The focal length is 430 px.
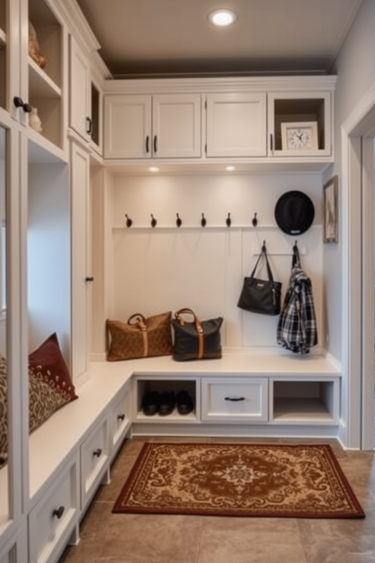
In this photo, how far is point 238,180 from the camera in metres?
3.50

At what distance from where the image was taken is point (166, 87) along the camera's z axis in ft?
10.3

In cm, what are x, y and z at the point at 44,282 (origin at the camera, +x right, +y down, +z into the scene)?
(-80, 1, 242)

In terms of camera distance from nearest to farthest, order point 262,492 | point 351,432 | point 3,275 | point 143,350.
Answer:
point 3,275
point 262,492
point 351,432
point 143,350

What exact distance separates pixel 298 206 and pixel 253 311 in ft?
2.96

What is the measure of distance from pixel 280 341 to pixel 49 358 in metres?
1.82

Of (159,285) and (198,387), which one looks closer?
(198,387)

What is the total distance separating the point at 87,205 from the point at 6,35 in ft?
4.21

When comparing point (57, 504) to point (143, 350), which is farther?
point (143, 350)

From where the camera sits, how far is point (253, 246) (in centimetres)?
349

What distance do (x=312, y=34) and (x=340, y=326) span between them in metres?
1.92

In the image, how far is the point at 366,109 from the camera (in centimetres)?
231

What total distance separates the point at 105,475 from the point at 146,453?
0.40 metres

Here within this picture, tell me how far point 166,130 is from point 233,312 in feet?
4.92

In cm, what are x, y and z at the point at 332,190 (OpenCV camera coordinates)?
(103, -64, 301)

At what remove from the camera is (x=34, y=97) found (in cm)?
230

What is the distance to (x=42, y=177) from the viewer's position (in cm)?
242

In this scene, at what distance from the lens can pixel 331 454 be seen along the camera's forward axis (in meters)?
2.68

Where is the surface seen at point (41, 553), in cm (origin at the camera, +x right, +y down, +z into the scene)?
(-53, 99, 155)

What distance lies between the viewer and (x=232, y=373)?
9.65 feet

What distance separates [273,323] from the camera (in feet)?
11.5

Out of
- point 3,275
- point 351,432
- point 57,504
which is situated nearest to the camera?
point 3,275

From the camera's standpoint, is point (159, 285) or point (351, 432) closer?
point (351, 432)
